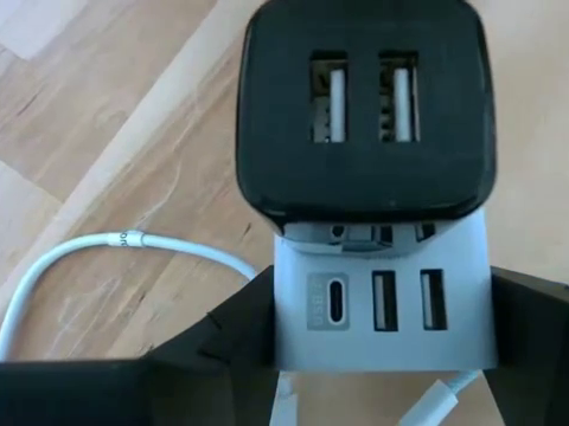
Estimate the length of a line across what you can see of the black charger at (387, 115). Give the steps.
Physical size ~ 3.8 cm
Edge pixels: (237, 115), (493, 115)
Apparent size = 493 - 237 = 256 px
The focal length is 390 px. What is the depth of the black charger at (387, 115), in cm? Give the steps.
Depth = focal length * physical size / apparent size = 390 * 3.8 / 256 = 5.8 cm
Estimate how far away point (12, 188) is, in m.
0.13
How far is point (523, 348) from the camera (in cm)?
6.9
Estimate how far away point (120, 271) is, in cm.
12.1
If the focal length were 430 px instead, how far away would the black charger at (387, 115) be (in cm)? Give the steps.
Depth = focal length * physical size / apparent size = 430 * 3.8 / 256 = 6.4 cm
